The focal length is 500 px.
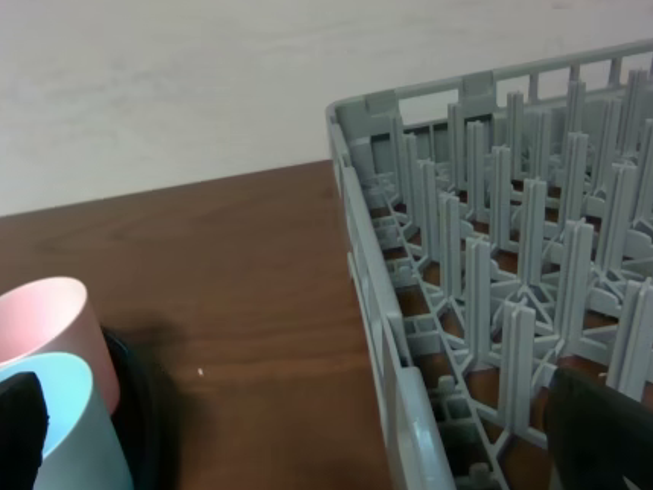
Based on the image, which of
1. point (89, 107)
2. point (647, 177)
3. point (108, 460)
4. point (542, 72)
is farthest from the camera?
point (89, 107)

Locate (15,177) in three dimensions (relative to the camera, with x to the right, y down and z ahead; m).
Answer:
(-0.404, -0.088, 0.610)

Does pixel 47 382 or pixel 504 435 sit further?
pixel 504 435

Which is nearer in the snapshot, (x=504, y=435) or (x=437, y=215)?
(x=504, y=435)

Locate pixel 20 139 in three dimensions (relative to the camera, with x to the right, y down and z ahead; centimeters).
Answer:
(-38.2, -13.2, 58.4)

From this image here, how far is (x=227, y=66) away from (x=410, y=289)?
343 millimetres

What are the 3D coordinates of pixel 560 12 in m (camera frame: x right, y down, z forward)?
(0.248, -0.247, 0.532)

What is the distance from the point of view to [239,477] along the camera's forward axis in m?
0.27

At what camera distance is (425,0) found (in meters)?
0.52

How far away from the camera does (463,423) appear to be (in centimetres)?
25.7

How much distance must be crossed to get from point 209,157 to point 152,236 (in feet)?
0.45

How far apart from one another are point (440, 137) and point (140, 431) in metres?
0.36

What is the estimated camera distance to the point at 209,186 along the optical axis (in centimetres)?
60.5

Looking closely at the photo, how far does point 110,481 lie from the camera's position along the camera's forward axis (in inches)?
8.86

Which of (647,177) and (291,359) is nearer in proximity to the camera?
(291,359)

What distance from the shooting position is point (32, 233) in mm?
576

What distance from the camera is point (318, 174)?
23.00 inches

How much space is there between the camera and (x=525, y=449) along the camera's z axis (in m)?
0.25

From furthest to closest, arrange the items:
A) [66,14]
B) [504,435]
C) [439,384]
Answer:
1. [66,14]
2. [439,384]
3. [504,435]

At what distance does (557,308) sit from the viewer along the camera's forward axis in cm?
29.2

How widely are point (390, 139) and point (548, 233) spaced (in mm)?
176

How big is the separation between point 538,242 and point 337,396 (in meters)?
0.16

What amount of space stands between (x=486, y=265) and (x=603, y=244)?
0.400ft
